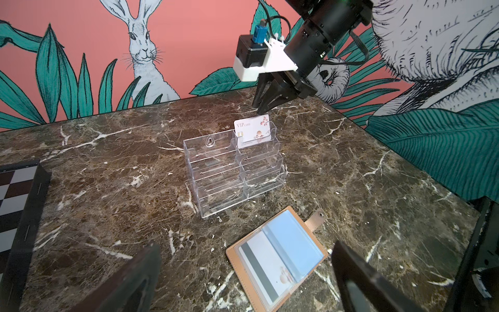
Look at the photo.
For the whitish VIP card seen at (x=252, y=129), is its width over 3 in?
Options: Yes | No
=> No
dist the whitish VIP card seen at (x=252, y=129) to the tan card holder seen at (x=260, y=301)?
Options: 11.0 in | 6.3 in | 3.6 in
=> 11.0 in
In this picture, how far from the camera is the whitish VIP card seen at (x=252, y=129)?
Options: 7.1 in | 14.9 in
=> 14.9 in
